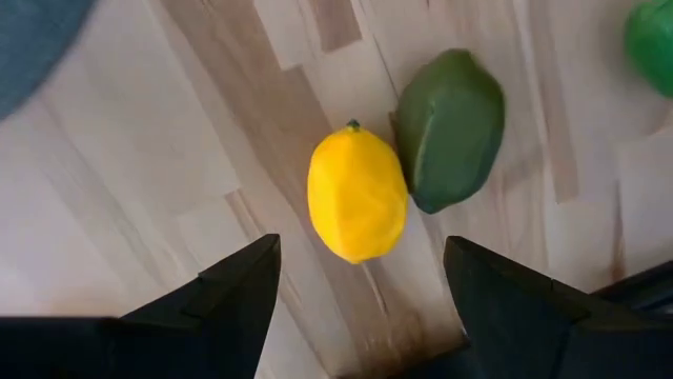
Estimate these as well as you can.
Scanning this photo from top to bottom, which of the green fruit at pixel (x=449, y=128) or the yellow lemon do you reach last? The yellow lemon
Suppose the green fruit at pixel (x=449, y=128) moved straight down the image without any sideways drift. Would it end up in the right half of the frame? Yes
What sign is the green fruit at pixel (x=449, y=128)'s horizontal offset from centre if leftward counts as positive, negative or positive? Negative
